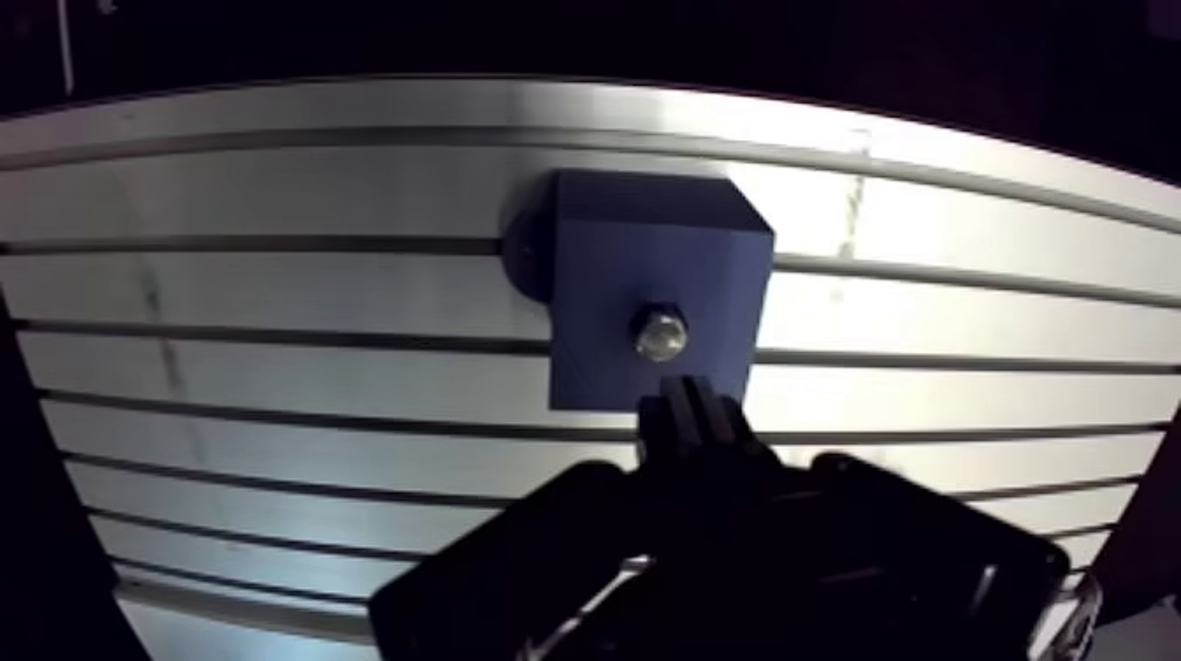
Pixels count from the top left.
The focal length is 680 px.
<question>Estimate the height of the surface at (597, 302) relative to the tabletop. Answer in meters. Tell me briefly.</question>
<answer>It's 0.071 m up.</answer>
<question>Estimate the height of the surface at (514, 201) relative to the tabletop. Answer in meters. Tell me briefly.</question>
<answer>Its height is 0.000 m.</answer>
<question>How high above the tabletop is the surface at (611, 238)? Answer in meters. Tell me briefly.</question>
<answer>It's 0.071 m up.</answer>
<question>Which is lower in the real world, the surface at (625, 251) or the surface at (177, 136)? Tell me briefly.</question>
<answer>The surface at (177, 136) is lower.</answer>
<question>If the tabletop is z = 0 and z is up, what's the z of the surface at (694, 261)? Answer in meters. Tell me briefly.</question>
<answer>It's 0.071 m up.</answer>
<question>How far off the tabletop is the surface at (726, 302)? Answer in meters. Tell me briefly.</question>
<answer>It's 0.071 m up.</answer>
